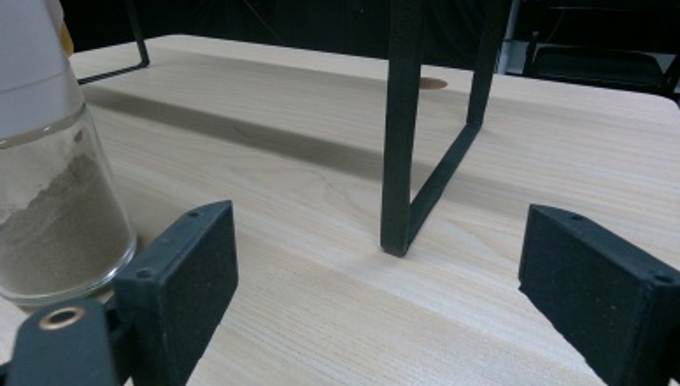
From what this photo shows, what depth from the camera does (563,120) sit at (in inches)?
8.45

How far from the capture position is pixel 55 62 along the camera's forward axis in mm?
84

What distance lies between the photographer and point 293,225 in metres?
0.13

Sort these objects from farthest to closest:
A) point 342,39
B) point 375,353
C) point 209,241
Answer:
point 342,39 > point 375,353 > point 209,241

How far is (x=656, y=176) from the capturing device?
158mm

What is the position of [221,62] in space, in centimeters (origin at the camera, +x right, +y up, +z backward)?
(-11.0, 12.1, -35.5)

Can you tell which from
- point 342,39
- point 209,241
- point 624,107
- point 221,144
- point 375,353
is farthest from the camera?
point 342,39

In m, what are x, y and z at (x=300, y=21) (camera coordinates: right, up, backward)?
(-0.116, 0.505, -1.132)

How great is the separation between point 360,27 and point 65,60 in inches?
43.88

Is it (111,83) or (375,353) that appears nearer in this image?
(375,353)

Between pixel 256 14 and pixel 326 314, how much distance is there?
1.20 meters

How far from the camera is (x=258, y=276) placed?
11.2 centimetres

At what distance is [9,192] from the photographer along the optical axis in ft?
0.27

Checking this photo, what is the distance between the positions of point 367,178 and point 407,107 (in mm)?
71

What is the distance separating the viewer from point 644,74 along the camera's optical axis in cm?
70.3

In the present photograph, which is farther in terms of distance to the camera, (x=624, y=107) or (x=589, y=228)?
(x=624, y=107)

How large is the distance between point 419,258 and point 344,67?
0.818ft

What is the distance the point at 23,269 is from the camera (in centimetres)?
9.1

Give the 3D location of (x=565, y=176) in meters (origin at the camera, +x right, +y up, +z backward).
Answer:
(0.095, 0.007, -0.159)

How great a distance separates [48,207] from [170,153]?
10.3cm

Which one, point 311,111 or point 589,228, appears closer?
point 589,228

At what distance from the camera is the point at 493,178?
0.16 m

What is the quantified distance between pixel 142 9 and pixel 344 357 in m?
1.49
